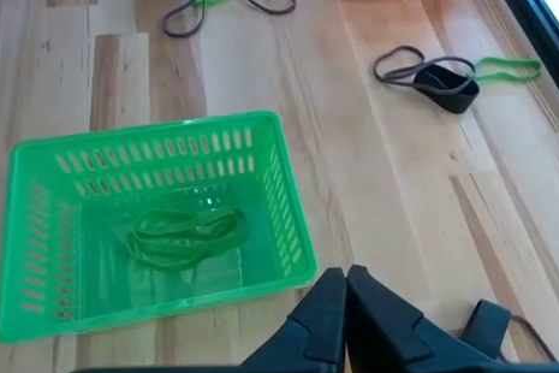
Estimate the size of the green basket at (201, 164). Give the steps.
Actual size ≈ 15.1 cm
Opposite edges: (1, 244), (299, 201)
Size in the image = √((299 - 1)² + (244 - 201)²) = 301 px
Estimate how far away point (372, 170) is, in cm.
30.0
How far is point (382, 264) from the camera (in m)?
0.267
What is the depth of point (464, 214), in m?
0.290
